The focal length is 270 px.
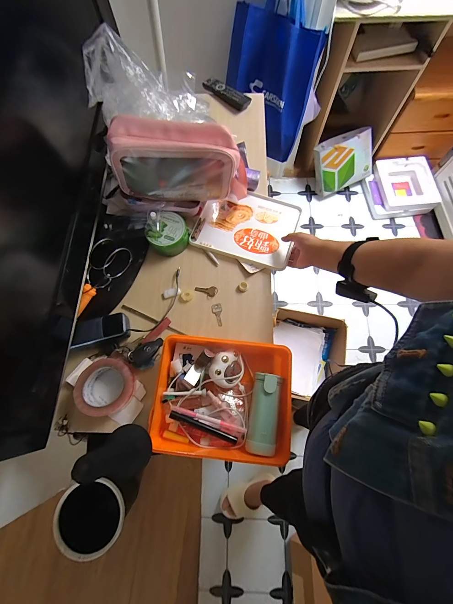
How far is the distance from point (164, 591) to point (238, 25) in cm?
202.8

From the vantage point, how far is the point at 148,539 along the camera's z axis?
3.499 ft

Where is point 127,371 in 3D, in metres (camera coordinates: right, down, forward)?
(-0.201, 0.141, 0.541)

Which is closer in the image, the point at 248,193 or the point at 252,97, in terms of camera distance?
the point at 248,193

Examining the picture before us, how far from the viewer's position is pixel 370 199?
58.16 inches

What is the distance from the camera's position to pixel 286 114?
39.23 inches

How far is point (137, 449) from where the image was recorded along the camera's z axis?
1.275 ft

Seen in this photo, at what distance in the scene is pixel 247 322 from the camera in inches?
24.30

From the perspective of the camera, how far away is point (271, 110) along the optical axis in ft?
3.28

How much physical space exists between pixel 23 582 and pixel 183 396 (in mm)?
1383

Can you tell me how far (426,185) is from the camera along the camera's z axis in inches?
55.77

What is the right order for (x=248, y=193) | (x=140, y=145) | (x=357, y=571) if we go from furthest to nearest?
(x=248, y=193), (x=140, y=145), (x=357, y=571)

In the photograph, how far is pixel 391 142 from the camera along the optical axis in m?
1.37

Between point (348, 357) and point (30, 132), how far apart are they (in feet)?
4.56

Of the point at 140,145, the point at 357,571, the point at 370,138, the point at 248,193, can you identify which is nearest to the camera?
the point at 357,571

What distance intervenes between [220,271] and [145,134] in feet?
1.06

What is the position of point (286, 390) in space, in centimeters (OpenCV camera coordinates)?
(11.8, 17.6, 52.8)

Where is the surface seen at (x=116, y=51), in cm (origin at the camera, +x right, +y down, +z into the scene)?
(-23.1, -52.5, 55.9)

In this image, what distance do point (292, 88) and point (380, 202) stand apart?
83.3 centimetres

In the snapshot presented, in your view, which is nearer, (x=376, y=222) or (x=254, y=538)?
(x=254, y=538)

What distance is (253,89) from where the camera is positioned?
0.98 m
